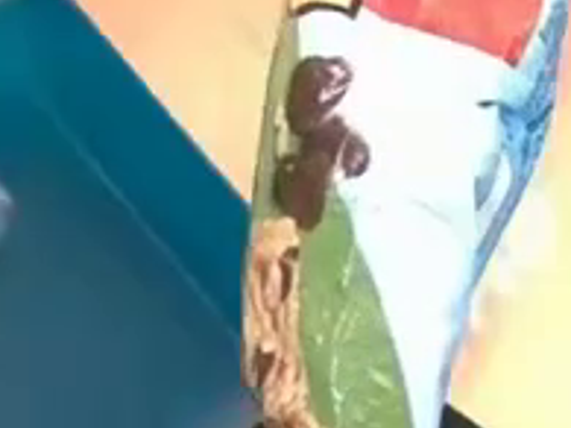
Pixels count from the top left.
Operator: Which lies at a shorter distance from the camera: the surface at <62, 329> or the surface at <402, 288>?
Robot: The surface at <402, 288>.
Operator: Could you tell me how far apart the surface at <382, 148> and the surface at <428, 162> really are?
Robot: Approximately 0.004m.
Operator: depth of the surface at <355, 323>
Robot: Approximately 0.081m.
Operator: Please report the distance between the lens and the surface at <428, 162>.
Robot: Approximately 0.085m.
